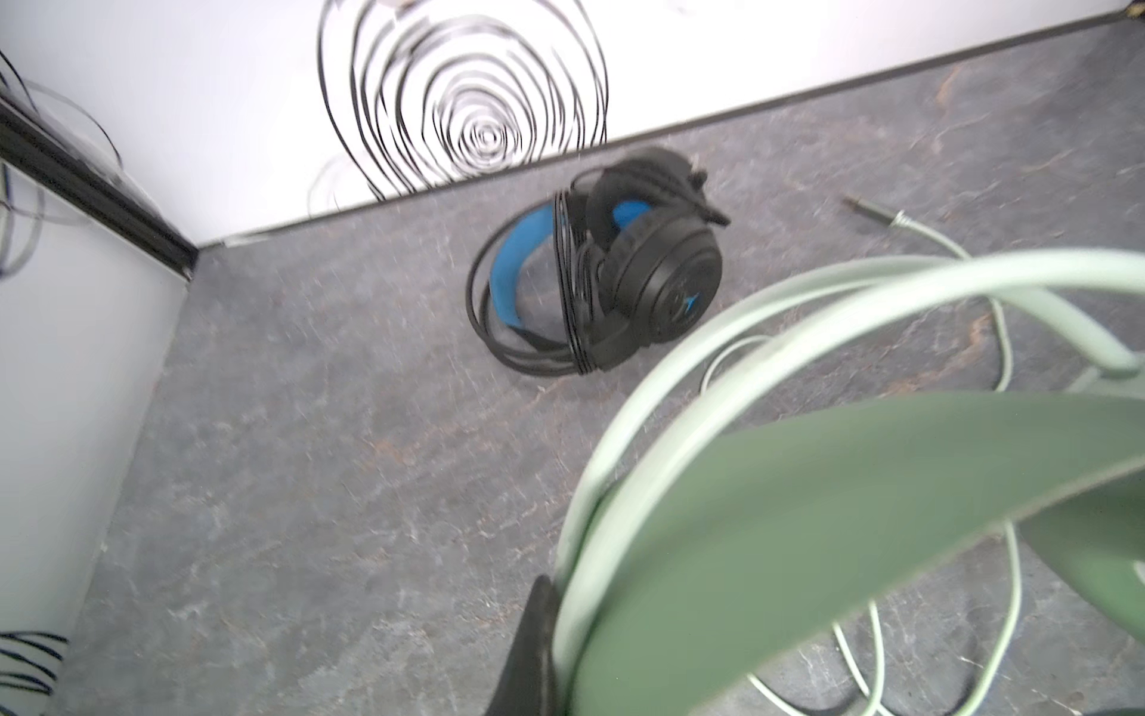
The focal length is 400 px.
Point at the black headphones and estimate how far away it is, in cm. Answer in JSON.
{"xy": [646, 272], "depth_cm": 27.8}
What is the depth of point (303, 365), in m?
0.407
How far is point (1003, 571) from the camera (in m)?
0.253
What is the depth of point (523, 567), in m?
0.297
